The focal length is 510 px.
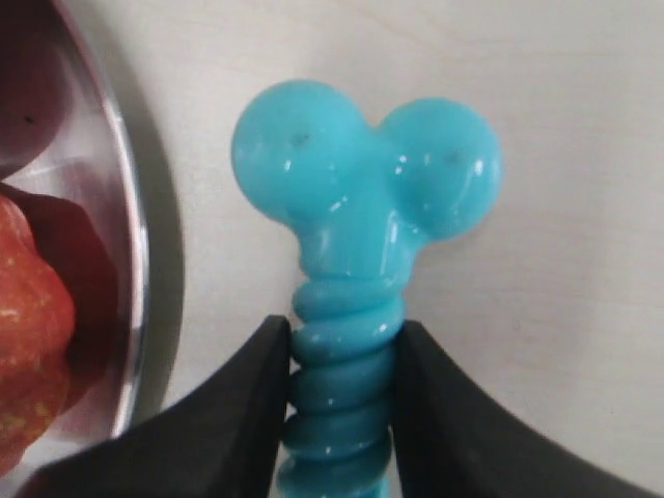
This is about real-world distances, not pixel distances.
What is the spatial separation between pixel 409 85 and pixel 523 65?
31mm

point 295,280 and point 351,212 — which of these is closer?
point 351,212

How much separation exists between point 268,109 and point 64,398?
8.0 centimetres

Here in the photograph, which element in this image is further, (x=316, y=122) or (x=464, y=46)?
(x=464, y=46)

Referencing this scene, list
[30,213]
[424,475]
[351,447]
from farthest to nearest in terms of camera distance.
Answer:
[30,213]
[351,447]
[424,475]

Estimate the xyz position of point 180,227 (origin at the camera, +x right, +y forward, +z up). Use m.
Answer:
(-0.040, 0.136, 0.000)

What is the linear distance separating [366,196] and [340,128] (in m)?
0.016

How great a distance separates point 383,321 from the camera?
4.29 inches

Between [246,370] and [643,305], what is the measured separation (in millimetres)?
111

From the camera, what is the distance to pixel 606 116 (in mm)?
137

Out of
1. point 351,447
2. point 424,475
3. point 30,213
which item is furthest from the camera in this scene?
point 30,213

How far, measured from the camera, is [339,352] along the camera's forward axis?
0.350ft

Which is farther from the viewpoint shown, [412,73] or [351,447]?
[412,73]

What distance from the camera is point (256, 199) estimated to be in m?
0.109

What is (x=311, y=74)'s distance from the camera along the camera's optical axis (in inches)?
5.35

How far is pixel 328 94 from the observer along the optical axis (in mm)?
110

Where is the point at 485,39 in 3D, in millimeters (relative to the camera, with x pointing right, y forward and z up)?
(41, 136, 50)

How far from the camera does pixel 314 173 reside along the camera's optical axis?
0.106 m

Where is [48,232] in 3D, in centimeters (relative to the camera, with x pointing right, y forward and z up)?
(-6.8, 12.5, -0.1)

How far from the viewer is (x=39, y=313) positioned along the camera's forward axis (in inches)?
4.12

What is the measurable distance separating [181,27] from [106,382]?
3.65 inches

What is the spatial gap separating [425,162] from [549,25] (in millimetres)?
62

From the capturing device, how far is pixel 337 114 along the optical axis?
4.27 inches
